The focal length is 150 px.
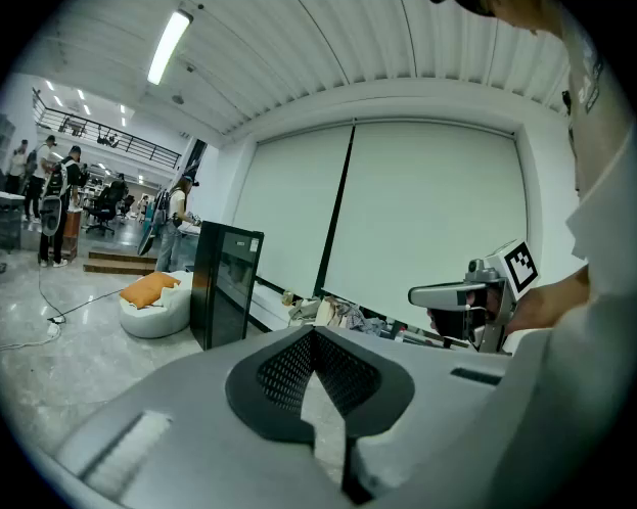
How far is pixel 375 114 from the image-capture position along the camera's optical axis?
127.5 cm

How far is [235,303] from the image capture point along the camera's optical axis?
1108 millimetres

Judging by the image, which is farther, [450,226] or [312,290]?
[312,290]

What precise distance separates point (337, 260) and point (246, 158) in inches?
88.68

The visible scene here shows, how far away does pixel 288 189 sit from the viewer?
1794mm

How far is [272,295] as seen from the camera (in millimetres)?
1707

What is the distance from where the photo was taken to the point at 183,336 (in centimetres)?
102.6

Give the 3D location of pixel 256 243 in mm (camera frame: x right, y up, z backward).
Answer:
(-493, 84, -1169)

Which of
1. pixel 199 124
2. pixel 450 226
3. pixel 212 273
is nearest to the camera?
pixel 212 273

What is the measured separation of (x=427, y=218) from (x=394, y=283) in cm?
63.2

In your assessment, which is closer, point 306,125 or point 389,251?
point 389,251

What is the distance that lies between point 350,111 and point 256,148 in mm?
1718

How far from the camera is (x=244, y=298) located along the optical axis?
118.1 cm

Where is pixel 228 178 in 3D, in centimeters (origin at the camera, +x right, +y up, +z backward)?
(-149.0, 126.4, -218.5)

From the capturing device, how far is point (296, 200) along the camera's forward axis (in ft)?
5.656

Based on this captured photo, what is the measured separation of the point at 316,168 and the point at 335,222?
0.698 m

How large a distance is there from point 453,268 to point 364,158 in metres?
1.319

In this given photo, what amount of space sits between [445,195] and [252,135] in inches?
112.30

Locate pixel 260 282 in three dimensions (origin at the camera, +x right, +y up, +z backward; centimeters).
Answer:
(-76.6, -37.4, -194.9)

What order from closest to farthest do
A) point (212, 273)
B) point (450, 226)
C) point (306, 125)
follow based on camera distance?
1. point (212, 273)
2. point (450, 226)
3. point (306, 125)

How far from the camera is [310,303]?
4.610ft

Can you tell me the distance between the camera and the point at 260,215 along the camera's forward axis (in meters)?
1.995

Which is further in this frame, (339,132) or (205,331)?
(339,132)
